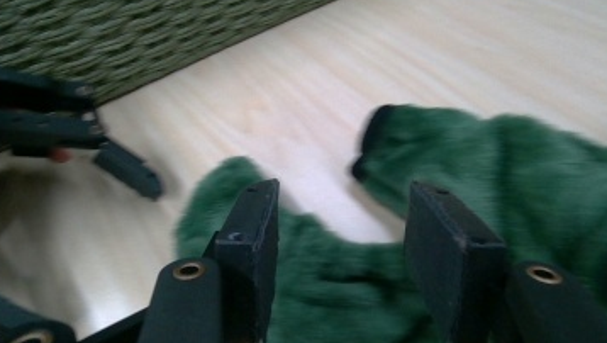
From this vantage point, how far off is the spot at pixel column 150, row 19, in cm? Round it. Close to 26 cm.
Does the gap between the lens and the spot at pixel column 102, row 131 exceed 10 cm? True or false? true
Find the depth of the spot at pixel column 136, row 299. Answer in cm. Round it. Looks like 19 cm.
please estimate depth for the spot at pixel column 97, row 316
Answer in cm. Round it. Somewhere near 18 cm.
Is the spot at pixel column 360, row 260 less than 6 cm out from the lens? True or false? false
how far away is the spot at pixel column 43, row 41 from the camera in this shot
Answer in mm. It's about 228 mm away.
